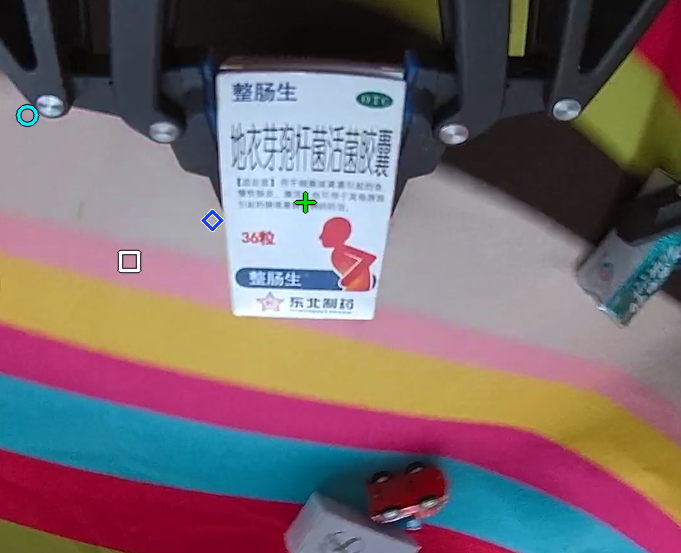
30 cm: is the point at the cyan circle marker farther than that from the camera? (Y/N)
N

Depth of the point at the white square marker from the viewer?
15.7 cm

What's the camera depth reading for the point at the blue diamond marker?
15.3 cm

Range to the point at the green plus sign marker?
9.1 cm

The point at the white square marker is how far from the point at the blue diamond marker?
4.5 cm

